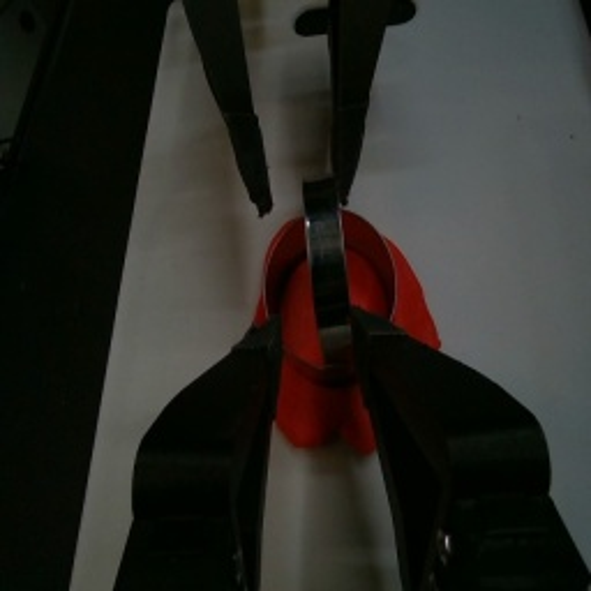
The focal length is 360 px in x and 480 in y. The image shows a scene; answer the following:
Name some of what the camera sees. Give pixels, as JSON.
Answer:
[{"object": "dough", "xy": [393, 289]}, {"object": "cutter", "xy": [324, 259]}]

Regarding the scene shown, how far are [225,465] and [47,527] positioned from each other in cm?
15.3

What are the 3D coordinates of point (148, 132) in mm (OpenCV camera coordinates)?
(-94, -78, 231)

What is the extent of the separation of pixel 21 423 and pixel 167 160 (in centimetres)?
13.4

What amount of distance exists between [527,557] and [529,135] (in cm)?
19.0

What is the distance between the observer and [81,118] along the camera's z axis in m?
0.24

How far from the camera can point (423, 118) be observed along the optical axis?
209 millimetres

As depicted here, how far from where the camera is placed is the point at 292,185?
0.21m

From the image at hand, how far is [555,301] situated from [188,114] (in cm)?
22.1

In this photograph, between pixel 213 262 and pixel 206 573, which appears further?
pixel 213 262

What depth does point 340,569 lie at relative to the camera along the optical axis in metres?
0.15

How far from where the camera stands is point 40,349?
0.642 feet

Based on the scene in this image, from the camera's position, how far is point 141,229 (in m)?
0.21

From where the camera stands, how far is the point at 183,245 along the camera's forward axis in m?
0.20

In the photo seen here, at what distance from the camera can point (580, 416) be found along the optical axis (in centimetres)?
15.6

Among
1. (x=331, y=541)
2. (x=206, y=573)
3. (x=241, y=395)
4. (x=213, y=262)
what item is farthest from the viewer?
(x=213, y=262)

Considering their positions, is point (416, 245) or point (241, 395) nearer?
point (241, 395)

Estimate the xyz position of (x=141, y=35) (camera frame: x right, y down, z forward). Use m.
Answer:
(-0.110, -0.140, 0.257)
